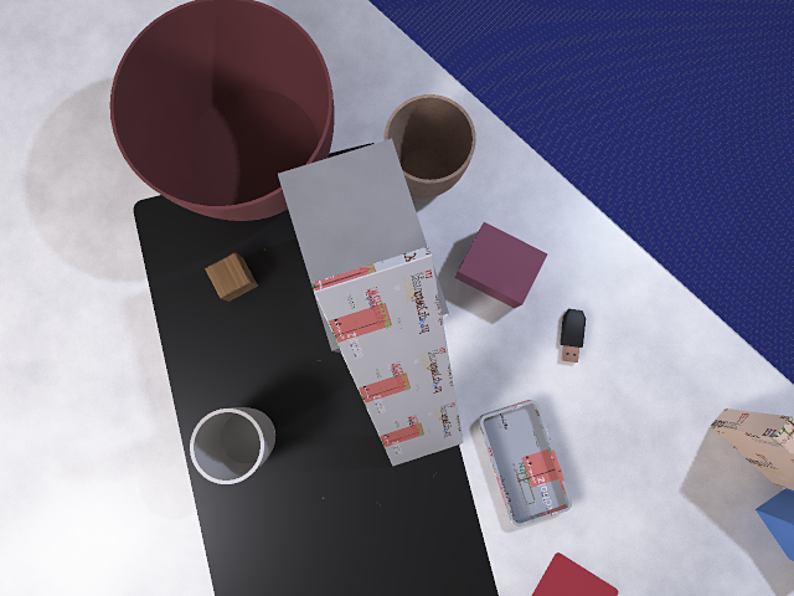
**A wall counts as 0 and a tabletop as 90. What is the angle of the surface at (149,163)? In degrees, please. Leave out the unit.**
8

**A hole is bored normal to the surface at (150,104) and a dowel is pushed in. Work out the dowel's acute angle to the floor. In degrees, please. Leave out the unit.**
10

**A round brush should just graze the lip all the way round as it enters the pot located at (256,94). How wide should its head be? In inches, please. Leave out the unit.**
5.5

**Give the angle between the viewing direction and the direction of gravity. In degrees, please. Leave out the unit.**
6

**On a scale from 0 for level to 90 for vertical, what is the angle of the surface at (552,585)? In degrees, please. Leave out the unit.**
0

